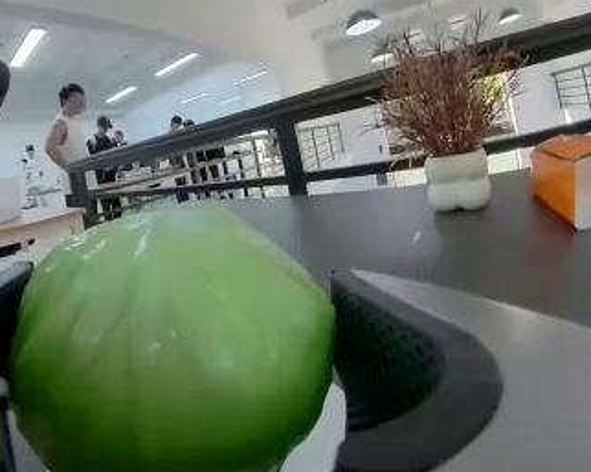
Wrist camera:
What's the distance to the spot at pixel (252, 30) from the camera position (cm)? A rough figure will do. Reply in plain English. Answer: Measured from the camera, the spot at pixel (252, 30) is 361 centimeters away.
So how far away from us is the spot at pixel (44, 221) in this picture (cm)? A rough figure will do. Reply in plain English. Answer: From the lens, the spot at pixel (44, 221) is about 87 centimeters away.
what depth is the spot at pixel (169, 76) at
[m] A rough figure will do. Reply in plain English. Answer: The distance from the camera to the spot at pixel (169, 76) is 4.92 meters.
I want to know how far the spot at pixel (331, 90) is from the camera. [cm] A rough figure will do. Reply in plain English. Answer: From the lens, the spot at pixel (331, 90) is about 72 centimeters away.
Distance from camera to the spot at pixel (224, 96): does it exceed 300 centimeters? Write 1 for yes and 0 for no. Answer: 1
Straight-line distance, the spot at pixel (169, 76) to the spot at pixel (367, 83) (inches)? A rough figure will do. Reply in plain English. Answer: The spot at pixel (169, 76) and the spot at pixel (367, 83) sit about 233 inches from each other.
